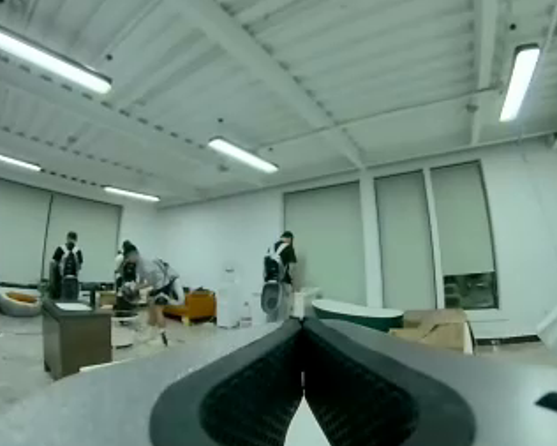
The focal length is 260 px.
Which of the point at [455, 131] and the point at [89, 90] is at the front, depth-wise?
point at [89, 90]
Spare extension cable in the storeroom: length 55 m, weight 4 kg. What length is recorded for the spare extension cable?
55 m
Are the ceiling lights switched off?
No, the ceiling lights are on.
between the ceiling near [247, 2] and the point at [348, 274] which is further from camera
point at [348, 274]
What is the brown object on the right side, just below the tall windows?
A cardboard box
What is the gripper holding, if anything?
Nothing
